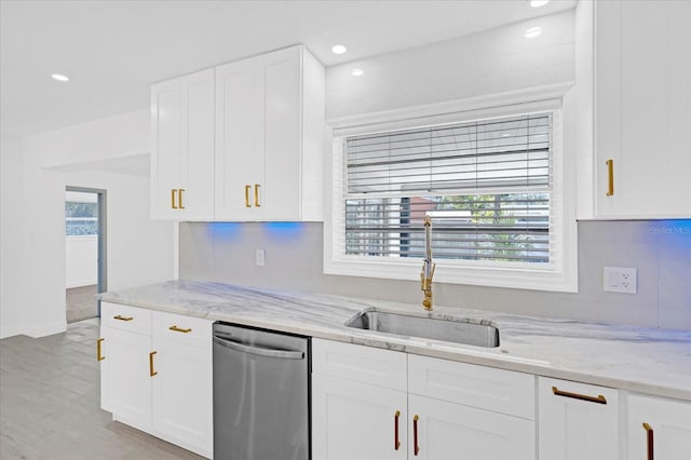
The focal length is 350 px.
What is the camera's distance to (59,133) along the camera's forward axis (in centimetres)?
405

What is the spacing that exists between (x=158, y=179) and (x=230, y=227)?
0.63 m

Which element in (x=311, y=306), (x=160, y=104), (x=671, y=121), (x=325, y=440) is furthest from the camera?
(x=160, y=104)

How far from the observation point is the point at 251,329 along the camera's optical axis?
1820 millimetres

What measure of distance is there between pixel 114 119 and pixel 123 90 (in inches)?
34.5

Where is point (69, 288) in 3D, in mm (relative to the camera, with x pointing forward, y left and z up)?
(7340, 5855, -1249)

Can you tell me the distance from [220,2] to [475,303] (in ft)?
6.93

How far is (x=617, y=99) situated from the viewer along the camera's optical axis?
4.57 ft

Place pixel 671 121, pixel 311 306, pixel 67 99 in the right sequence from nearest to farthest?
pixel 671 121 → pixel 311 306 → pixel 67 99

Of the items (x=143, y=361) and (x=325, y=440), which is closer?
(x=325, y=440)

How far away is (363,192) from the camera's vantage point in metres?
2.45

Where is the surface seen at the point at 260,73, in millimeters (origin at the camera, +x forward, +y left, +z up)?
(2229, 546, 1005)

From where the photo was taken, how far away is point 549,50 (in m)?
1.82

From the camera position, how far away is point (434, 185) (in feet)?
7.30

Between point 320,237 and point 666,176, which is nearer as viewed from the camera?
point 666,176

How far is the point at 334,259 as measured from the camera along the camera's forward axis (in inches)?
95.0

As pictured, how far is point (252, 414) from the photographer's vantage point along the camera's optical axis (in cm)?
179

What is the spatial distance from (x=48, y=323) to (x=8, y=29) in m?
3.87

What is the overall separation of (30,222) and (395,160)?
473 centimetres

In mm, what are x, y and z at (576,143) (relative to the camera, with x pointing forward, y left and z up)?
(1766, -1177, 444)

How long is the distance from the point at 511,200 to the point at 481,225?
0.22 m

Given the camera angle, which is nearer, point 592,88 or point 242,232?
point 592,88

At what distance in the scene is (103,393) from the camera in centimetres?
237
